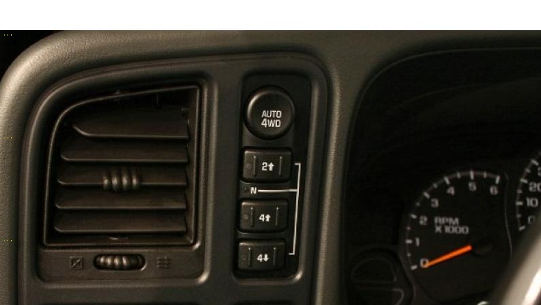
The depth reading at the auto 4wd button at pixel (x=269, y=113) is 70 cm.
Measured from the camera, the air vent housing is 72 cm away.
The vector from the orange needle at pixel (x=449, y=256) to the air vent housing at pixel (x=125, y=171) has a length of 24 cm.
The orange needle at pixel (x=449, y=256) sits 79 cm from the camera.
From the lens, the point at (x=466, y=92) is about 76 cm away.
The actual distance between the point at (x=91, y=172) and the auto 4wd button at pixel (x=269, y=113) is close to 12 cm.
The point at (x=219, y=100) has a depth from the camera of 70 cm.
